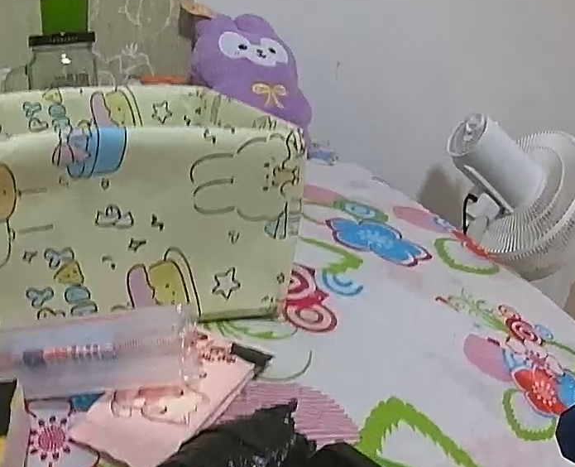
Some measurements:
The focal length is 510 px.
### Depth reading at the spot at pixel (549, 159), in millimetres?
790 millimeters

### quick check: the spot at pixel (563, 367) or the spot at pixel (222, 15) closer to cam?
the spot at pixel (563, 367)

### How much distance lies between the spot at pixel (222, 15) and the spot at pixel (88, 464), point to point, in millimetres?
638 millimeters

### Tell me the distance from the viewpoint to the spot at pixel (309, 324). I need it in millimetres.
264 millimeters

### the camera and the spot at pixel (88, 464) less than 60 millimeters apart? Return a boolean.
false

